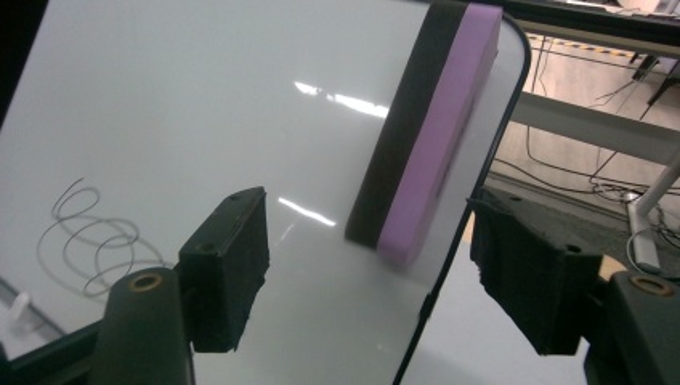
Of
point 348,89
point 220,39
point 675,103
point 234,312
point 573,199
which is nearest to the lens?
point 234,312

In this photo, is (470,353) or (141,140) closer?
(141,140)

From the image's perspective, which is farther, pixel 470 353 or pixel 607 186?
pixel 607 186

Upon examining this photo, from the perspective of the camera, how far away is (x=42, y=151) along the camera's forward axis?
29.2 centimetres

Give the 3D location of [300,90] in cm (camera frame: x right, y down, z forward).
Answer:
(-2.4, -6.2, 21.3)

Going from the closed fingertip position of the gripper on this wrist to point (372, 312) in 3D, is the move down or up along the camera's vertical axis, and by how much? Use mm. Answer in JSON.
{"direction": "down", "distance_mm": 56}

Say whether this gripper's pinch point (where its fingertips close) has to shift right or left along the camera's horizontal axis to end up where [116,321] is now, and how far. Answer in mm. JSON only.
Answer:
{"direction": "left", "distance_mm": 44}

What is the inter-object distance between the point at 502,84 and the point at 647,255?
1.68m

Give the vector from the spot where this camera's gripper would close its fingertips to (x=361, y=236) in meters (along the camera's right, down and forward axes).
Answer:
(0.003, 0.017, 0.075)

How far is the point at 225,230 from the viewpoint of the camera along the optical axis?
7.6 cm

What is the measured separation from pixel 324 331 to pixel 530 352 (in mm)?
218

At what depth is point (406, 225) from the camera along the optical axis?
15.6 centimetres

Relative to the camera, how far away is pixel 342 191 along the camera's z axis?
0.20m

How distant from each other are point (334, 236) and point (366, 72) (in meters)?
0.10

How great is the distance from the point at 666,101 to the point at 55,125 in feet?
8.61

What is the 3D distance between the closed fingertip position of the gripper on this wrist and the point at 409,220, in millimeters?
49

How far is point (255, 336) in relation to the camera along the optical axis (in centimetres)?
20.4

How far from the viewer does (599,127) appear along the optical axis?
1.43m

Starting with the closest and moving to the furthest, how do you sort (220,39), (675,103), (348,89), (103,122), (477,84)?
1. (477,84)
2. (348,89)
3. (220,39)
4. (103,122)
5. (675,103)

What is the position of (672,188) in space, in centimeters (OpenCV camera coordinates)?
(154.1, -1.6, 160.1)

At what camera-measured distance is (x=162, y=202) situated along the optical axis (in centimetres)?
24.1

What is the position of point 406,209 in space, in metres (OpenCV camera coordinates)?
(0.030, 0.008, 0.157)

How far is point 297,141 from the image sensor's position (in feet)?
0.69

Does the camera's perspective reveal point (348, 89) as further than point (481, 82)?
Yes

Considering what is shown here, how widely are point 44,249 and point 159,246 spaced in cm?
12.0

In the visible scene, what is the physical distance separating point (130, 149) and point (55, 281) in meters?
0.12

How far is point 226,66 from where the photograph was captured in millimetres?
234
